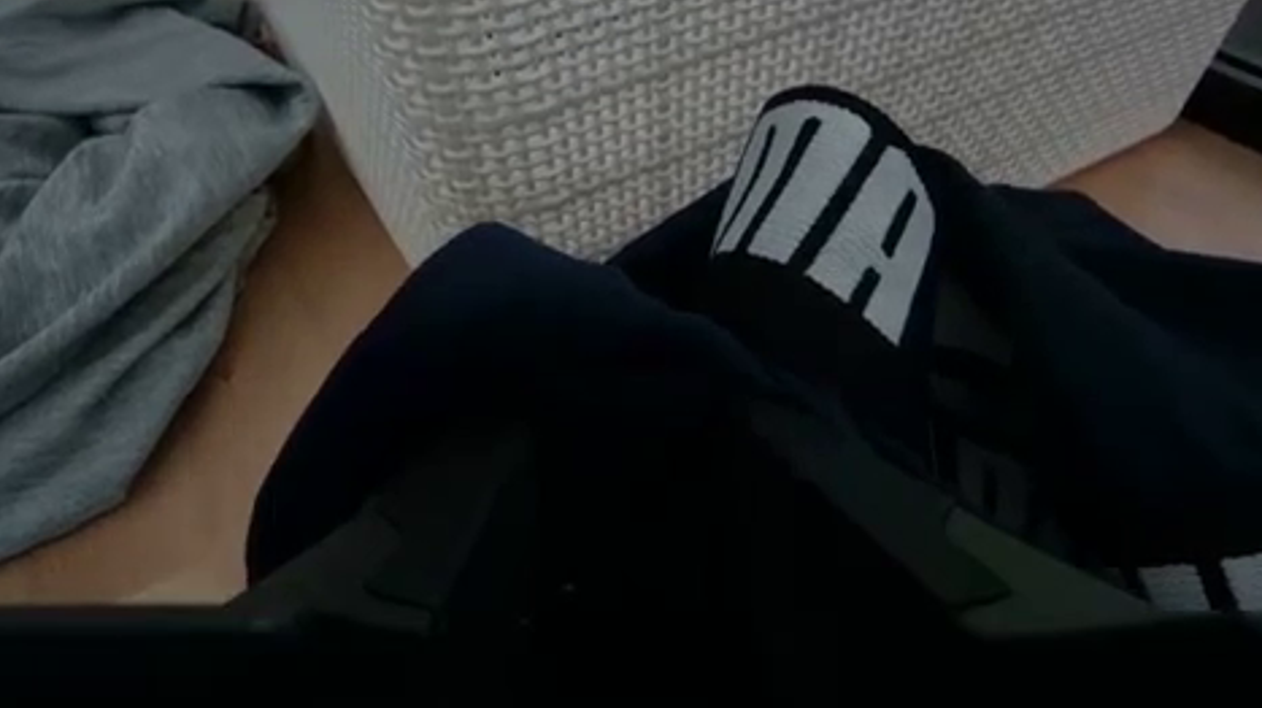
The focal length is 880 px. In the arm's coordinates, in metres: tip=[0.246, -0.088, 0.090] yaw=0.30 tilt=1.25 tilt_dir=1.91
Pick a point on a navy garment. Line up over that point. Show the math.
Navy garment: at (614, 398)
Where the gripper would land: (623, 428)
Error right in the picture ~ 0.000 m
Error up in the picture ~ -0.008 m, after correcting for the viewing angle (in raw pixels, the point is above the landing spot)
Picture right, in the arm's axes = (cos(yaw), sin(yaw)) = (cos(0.30), sin(0.30)) = (0.955, 0.296)
Picture up, in the arm's axes = (-sin(yaw), cos(yaw)) = (-0.296, 0.955)
Move = error right * picture right + error up * picture up = 0.000 * (0.955, 0.296) + (-0.008) * (-0.296, 0.955) = (0.002, -0.008) m
Goal = tip + move = (0.246, -0.088) + (0.002, -0.008) = (0.248, -0.096) m
Distance to move = sqrt(0.002**2 + (-0.008)**2) = 0.008 m
Lined up before moving (within 0.02 m)? 0.008 < 0.02, so yes
